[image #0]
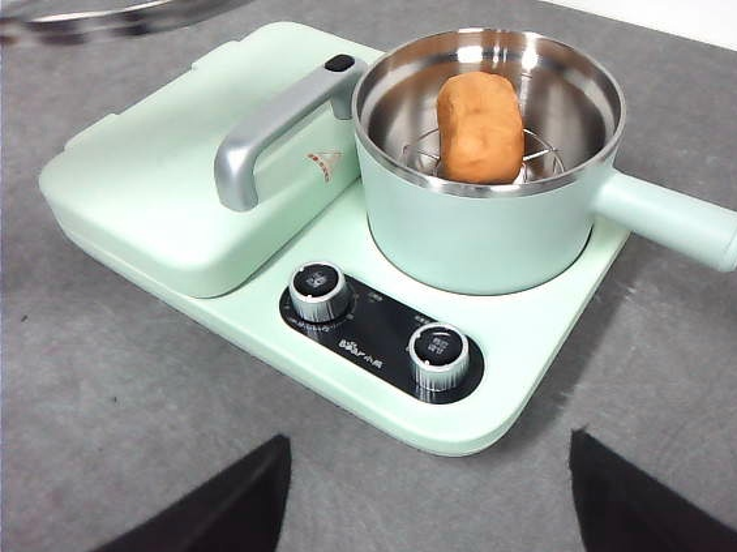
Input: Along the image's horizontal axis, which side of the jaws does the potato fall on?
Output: right
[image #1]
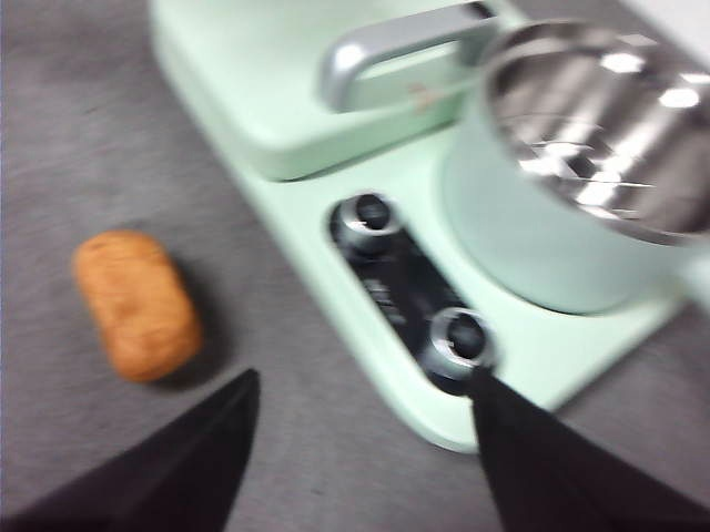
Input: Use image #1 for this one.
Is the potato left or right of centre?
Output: left
